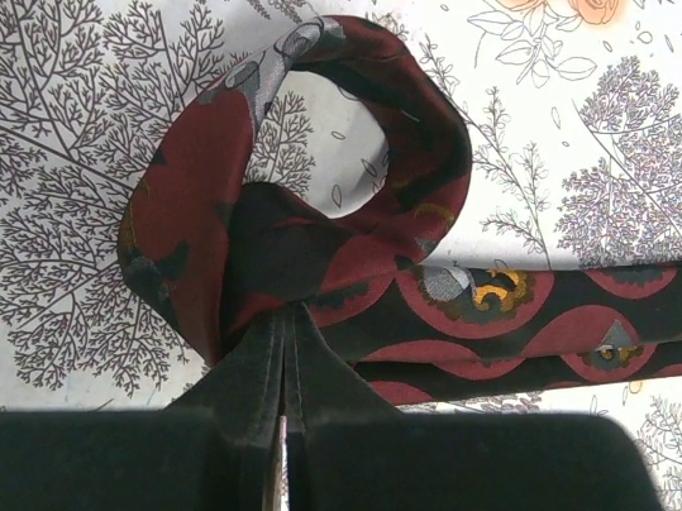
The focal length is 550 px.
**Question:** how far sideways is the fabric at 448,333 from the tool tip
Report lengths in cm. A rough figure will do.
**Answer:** 5 cm right

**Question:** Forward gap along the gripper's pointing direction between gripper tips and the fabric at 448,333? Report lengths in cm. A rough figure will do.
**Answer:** 1 cm

